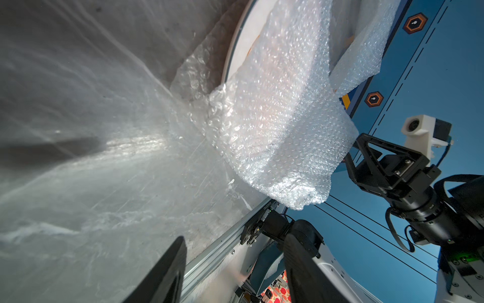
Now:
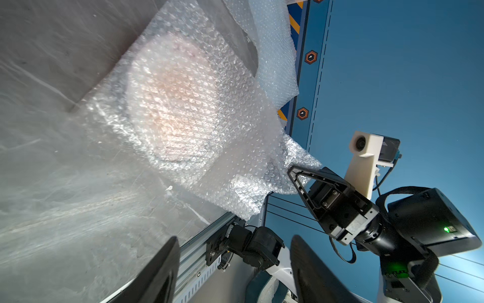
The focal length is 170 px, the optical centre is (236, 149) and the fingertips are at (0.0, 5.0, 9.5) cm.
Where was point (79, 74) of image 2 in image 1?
[172, 35]
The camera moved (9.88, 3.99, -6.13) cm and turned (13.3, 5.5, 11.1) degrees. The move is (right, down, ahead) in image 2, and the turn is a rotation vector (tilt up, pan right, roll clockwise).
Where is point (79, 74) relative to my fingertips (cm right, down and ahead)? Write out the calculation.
In image 1: (172, 35)
Lens distortion: small
With the camera's turn undone = (172, 35) rotated by (-13.3, -5.5, -11.1) degrees = (145, 96)
Disparity in x = 145 - 79 = 66 px
Pixels from centre = 145 - 236 = -91 px
Depth = (focal length * move right - pixels from centre * move ahead) / disparity = (170 * 9.88 - (-91) * (-6.13)) / 66 = (1679.6 - 557.83) / 66 = 1121.77 / 66 = 17.0 cm
Right of the camera: about -15.8 cm
Down from the camera: about -7.0 cm
Offset = (right, down, depth) - fingertips = (-15.8, -7.0, 17.0) - (0.0, 5.0, 9.5) = (-15.8, -12.0, 7.5) cm
Between the fingers? no
